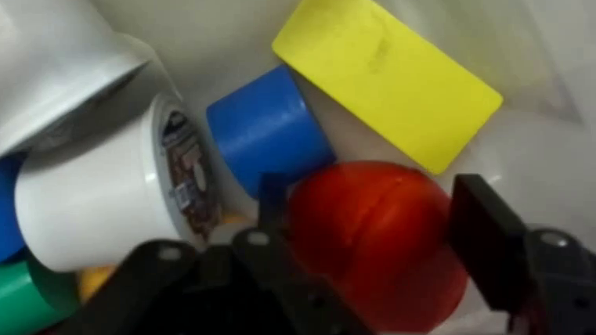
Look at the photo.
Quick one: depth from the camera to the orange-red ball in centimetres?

16.0 cm.

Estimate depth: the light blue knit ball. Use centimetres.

I can't find the light blue knit ball in this picture.

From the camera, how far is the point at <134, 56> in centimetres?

14.3 cm.

